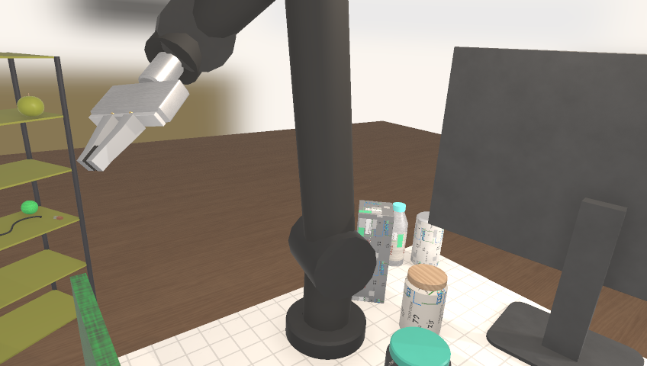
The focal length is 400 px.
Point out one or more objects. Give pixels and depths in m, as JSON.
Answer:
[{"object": "can", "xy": [426, 242], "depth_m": 0.914}, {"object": "bottle", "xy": [398, 235], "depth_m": 0.912}, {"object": "monitor", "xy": [550, 186], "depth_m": 0.655}]

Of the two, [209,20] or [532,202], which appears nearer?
[209,20]

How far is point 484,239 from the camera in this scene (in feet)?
2.464

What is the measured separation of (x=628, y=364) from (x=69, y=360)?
65.59 inches

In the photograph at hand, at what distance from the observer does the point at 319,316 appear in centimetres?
65.2

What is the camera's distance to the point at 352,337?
649 mm

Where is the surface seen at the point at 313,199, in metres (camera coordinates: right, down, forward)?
(-0.014, 0.024, 0.584)

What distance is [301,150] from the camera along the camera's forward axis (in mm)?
569

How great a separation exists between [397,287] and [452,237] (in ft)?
6.121

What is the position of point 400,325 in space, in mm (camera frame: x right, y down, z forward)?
(139, 260, 720)

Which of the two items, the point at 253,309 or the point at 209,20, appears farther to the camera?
the point at 253,309

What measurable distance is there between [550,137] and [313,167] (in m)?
0.392

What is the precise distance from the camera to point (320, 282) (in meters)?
0.595

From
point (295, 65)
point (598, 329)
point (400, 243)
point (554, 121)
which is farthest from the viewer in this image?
point (598, 329)

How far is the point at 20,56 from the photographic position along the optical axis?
1298 millimetres

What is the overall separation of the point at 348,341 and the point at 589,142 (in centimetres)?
48.7

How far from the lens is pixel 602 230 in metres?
0.594

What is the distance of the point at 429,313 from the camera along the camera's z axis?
673mm
